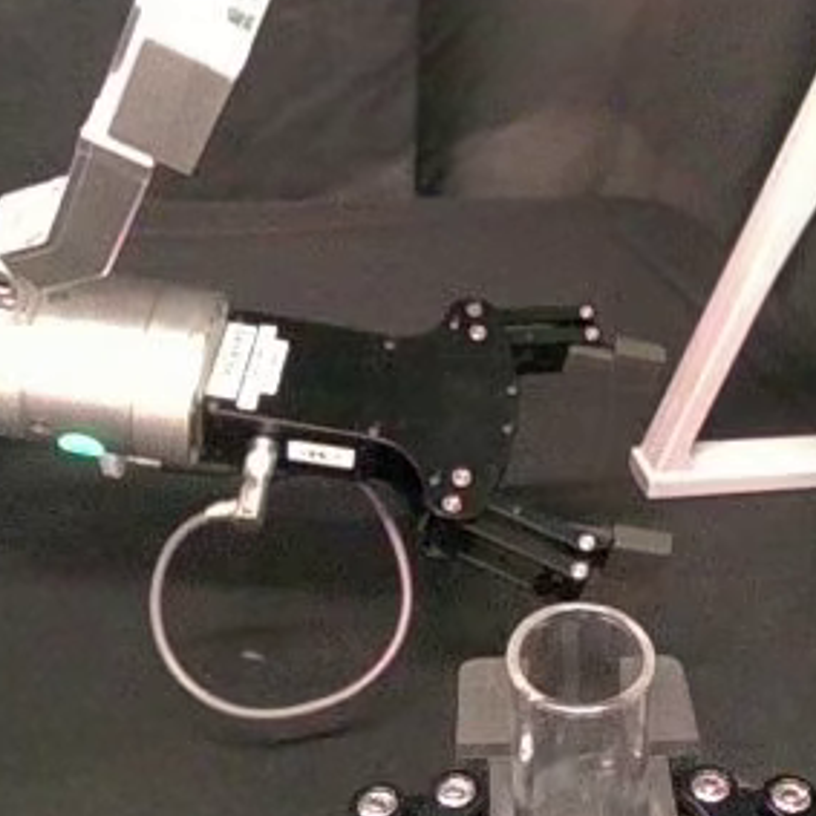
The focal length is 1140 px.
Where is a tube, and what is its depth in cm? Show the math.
Position in the image: (581, 658)
Edges: (515, 764), (645, 763)
Apparent span = √((645 − 515)² + (764 − 763)²) = 130 px
Real span ≈ 1.6 cm
Distance = focal length × real span ÷ apparent span = 1140 × 1.6 ÷ 130 = 14.0 cm
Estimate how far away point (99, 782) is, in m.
0.36
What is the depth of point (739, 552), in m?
0.50
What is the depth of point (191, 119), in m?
0.26
